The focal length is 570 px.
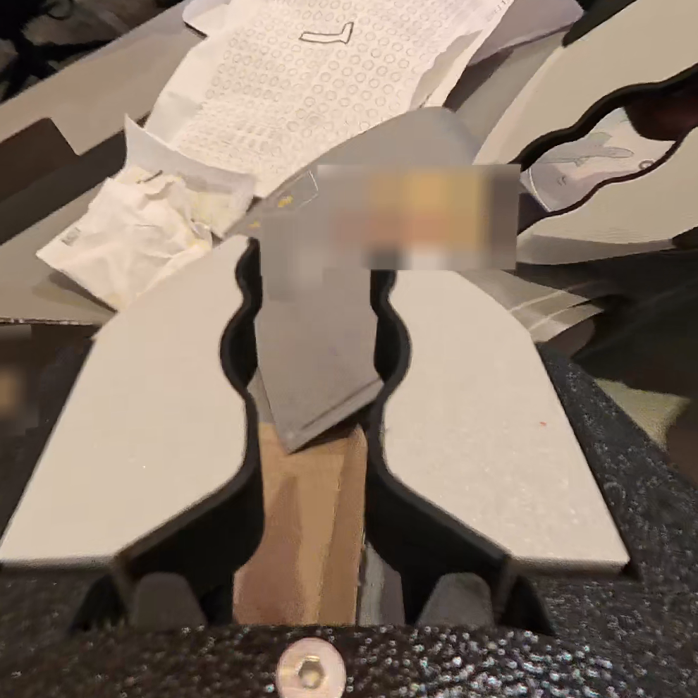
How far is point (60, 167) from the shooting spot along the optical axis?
1.240 feet

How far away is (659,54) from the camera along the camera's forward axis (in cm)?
16.3

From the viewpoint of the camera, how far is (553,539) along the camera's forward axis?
0.068 metres

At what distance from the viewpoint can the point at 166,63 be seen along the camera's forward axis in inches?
16.81

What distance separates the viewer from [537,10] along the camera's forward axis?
1.064 ft

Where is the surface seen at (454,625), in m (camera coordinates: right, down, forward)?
(0.010, 0.027, 0.060)

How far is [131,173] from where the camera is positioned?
1.037ft

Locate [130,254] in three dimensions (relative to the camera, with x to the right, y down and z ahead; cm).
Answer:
(-11.7, -5.2, 29.1)

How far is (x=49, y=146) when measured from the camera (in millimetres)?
397

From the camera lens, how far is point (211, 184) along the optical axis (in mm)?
298

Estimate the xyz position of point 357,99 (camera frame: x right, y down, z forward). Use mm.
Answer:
(4, -143, 305)

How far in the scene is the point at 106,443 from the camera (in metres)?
0.075
